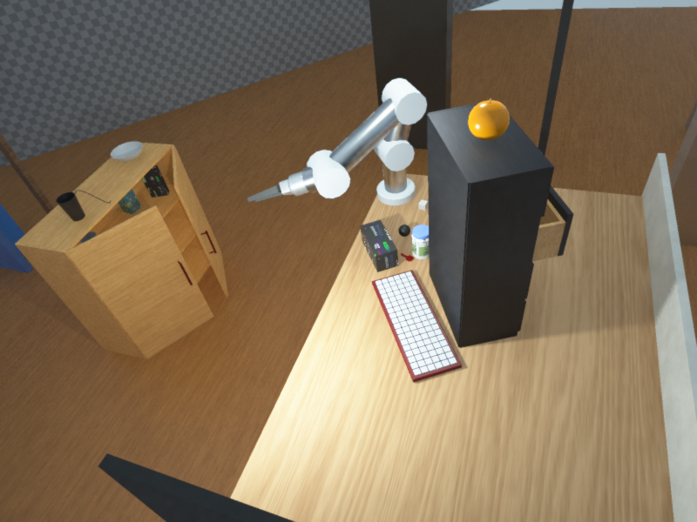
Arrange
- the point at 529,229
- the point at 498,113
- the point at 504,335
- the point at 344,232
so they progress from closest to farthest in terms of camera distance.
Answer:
the point at 498,113, the point at 529,229, the point at 504,335, the point at 344,232

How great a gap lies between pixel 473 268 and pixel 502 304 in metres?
0.17

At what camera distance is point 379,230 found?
151.3cm

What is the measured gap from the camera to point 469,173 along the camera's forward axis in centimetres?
90.5

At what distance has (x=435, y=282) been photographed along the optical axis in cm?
138.7

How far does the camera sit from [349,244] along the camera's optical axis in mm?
2895

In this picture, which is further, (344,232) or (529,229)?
(344,232)

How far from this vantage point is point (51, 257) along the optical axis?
2.00 m

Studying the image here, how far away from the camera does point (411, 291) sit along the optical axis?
4.573 feet

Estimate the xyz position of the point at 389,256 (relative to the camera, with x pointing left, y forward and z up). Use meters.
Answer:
(-0.125, 1.451, 0.015)

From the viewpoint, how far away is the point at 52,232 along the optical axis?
2.05 meters

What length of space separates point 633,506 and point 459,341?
1.603ft

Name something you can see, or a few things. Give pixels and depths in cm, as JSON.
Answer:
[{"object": "keyboard", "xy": [415, 326], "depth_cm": 130.0}, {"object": "box", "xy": [379, 245], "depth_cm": 146.2}, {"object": "jar", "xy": [420, 242], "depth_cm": 144.0}]

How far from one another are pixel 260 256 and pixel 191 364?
2.590 ft

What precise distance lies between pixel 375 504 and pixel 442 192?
0.69 m

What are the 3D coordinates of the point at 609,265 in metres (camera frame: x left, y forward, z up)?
(-0.754, 1.386, -0.014)

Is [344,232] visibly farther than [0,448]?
Yes

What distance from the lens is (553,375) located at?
3.827 ft
